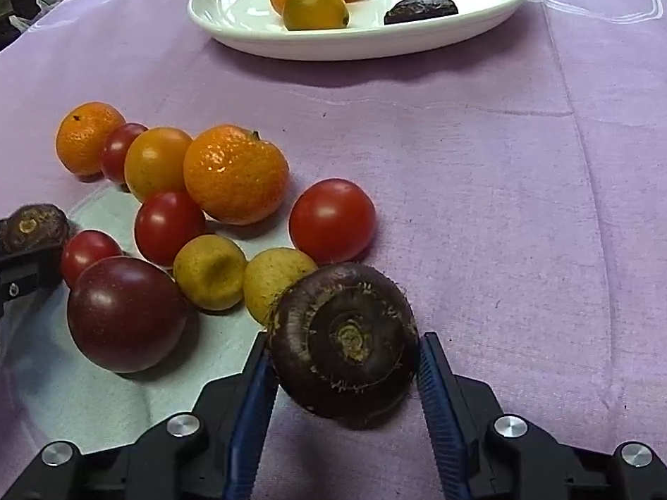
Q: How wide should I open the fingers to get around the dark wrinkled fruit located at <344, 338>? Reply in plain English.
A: Side to side, the width of the dark wrinkled fruit located at <344, 338> is about 4 centimeters.
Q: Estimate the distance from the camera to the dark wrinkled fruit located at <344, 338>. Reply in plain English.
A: In camera coordinates, the dark wrinkled fruit located at <344, 338> has a depth of 11 centimeters.
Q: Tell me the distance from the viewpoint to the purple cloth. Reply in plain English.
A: The purple cloth is at a depth of 15 centimeters.
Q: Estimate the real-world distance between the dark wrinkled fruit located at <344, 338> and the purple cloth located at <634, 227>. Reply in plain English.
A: Taking depth into account, the dark wrinkled fruit located at <344, 338> and the purple cloth located at <634, 227> are 13 centimeters apart.
